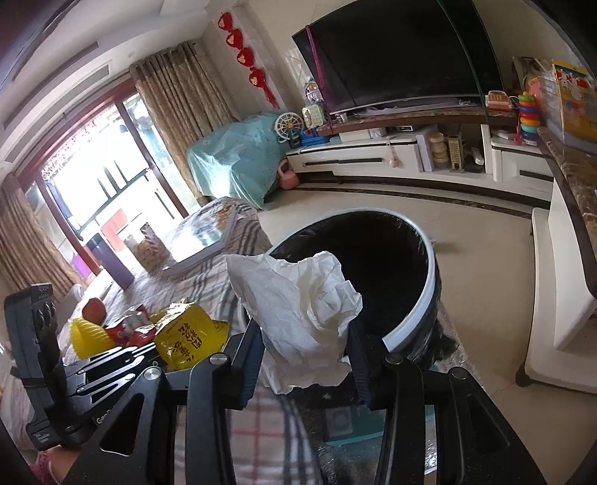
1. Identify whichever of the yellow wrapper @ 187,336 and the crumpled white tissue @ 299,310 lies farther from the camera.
The more distant is the yellow wrapper.
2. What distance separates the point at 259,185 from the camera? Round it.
Depth: 72 inches.
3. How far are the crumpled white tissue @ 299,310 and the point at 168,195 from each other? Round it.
That's roughly 111 inches.
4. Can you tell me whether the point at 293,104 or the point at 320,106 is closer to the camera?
The point at 320,106, I think.
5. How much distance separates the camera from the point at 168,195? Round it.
About 91 inches from the camera.
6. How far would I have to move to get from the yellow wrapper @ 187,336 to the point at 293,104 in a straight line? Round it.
It's about 86 inches.
